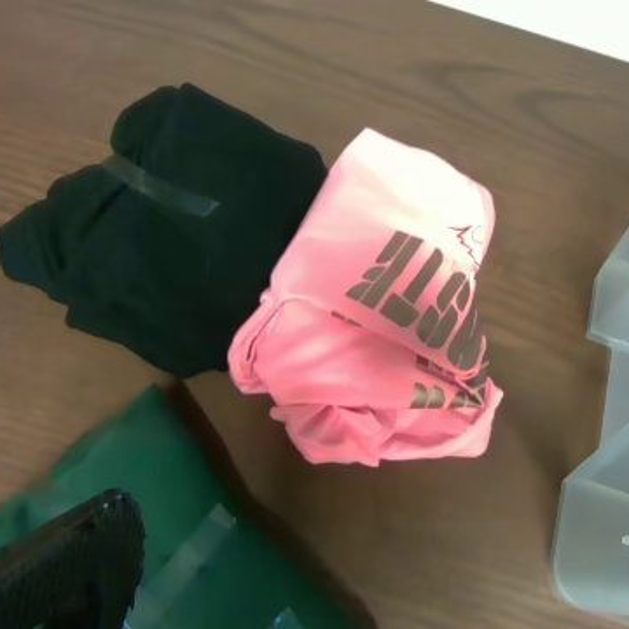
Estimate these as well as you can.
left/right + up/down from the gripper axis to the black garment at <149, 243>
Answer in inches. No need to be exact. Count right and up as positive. (-5, -1)
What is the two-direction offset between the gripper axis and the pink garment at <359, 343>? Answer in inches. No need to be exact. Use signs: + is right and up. (-1, -3)
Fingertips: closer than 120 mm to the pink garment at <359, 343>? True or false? false
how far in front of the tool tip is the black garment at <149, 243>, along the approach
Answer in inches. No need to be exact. 9
